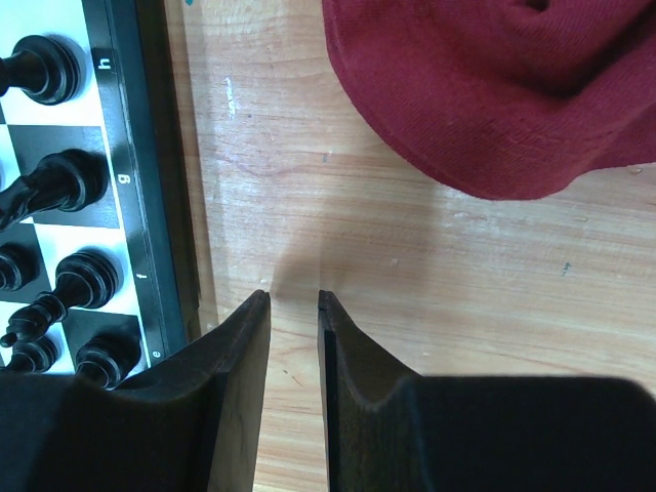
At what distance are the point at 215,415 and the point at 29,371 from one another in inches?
5.06

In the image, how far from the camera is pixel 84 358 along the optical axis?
14.9 centimetres

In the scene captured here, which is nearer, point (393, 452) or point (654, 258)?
point (393, 452)

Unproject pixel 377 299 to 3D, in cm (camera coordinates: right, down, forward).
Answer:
(1.7, 1.8, 15.0)

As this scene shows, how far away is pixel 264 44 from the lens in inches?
4.82

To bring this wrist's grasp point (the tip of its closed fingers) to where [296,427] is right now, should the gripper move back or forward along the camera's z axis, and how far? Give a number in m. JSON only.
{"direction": "forward", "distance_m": 0.031}

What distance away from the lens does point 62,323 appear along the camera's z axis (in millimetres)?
154

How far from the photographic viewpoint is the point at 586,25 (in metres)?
0.074

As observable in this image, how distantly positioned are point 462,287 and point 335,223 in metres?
0.046

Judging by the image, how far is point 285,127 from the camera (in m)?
0.131

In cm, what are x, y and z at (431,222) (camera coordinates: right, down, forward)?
(3.1, -0.7, 13.6)

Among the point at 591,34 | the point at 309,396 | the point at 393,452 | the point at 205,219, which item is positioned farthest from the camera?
the point at 309,396

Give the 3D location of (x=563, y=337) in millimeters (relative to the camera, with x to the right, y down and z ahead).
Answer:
(76, 30, 145)

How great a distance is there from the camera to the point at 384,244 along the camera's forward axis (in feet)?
0.464

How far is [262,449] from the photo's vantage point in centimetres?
18.9

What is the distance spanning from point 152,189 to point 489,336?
0.388 feet

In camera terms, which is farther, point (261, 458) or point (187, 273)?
point (261, 458)

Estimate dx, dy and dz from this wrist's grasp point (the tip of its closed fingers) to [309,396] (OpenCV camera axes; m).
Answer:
(0.004, 0.040, 0.023)

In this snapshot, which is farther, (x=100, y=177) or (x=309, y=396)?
(x=309, y=396)

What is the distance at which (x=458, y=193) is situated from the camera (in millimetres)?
132

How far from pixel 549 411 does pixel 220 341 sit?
0.246ft

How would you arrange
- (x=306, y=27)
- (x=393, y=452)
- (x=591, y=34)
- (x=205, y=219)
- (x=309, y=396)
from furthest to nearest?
(x=309, y=396) > (x=205, y=219) > (x=306, y=27) > (x=591, y=34) > (x=393, y=452)

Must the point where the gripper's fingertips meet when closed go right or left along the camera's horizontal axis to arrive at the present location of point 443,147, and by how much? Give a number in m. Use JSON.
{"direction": "right", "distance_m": 0.036}

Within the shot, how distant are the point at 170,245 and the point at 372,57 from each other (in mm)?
83

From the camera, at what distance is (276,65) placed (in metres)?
0.124

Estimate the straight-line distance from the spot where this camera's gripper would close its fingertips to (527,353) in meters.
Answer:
0.080

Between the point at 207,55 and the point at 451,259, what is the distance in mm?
96
